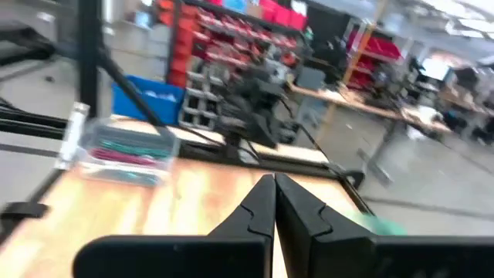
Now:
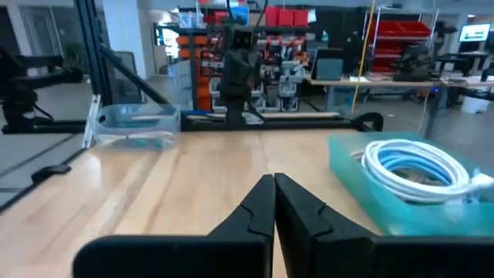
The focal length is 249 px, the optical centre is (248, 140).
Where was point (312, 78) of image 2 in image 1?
[294, 83]
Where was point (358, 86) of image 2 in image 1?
[333, 102]
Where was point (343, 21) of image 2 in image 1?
[330, 25]
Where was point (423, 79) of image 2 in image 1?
[388, 108]
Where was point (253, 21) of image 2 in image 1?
[249, 9]
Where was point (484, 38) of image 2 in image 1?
[441, 78]
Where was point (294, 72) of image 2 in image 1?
[277, 73]
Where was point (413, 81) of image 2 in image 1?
[379, 108]
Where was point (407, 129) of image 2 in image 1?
[361, 144]
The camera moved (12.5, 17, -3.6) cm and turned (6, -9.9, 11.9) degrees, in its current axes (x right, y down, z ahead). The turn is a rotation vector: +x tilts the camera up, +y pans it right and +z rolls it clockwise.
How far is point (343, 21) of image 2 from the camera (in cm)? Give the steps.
In image 1: (330, 25)
Lens distortion: small
Corrected for the turn = (330, 25) rotated by (-6, 9.9, -11.9) degrees = (351, 30)
Shift in y = 30 - 21 = 9 px, too small to triangulate
Estimated depth: about 483.8 cm
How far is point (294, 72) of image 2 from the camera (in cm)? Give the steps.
In image 1: (277, 73)
Lens distortion: small
Corrected for the turn = (277, 73) rotated by (-6, 9.9, -11.9) degrees = (308, 90)
Shift in y = 90 - 72 = 18 px
Pixels from centre = 90 - 140 = -50 px
Depth = (focal length * move down - pixels from centre * move ahead) / shift = (249 * 17 - (-50) * (-3.6)) / 18 = (4233 - 180) / 18 = 4053 / 18 = 225.2 cm
